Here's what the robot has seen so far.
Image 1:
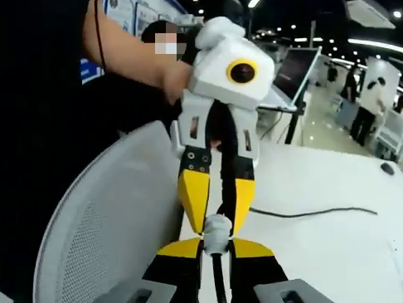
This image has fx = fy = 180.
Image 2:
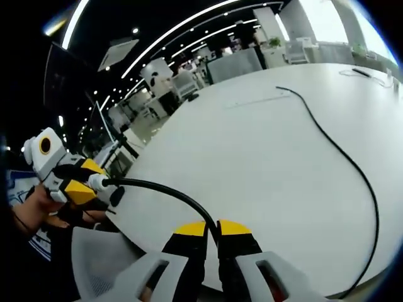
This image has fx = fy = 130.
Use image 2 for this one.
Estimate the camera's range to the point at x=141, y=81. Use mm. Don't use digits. Four thousand seven hundred sixteen millimetres
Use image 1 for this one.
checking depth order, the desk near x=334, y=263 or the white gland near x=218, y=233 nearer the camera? The white gland
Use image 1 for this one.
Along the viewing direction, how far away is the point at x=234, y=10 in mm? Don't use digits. One thousand seventy-two millimetres
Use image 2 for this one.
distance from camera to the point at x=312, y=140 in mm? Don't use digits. Two hundred thirty-two millimetres
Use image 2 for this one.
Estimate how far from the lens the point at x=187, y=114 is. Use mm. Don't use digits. Seven hundred fifty-six millimetres
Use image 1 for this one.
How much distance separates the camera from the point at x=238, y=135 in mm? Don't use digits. One hundred sixty-four millimetres
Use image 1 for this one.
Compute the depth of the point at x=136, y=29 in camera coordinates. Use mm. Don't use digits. One thousand eight hundred fifty-two millimetres
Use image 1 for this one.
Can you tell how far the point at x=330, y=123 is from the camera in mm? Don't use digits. Three thousand one hundred twenty-five millimetres
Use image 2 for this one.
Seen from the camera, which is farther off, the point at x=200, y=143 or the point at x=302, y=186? The point at x=200, y=143
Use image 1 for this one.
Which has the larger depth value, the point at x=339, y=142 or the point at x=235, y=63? The point at x=339, y=142
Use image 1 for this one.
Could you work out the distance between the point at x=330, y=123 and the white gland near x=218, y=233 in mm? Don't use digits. Four thousand two hundred thirteen millimetres
